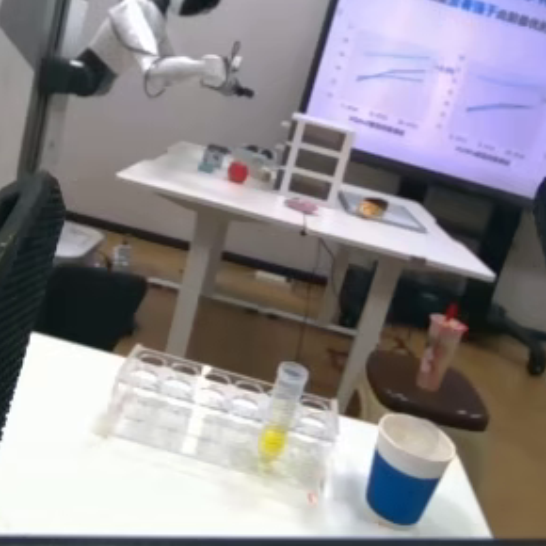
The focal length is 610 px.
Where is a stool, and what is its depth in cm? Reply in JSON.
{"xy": [449, 405], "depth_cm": 146.2}
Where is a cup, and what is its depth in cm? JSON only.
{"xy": [415, 449], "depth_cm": 62.4}
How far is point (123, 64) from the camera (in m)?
2.322
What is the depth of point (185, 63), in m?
1.923
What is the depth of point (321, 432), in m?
0.656
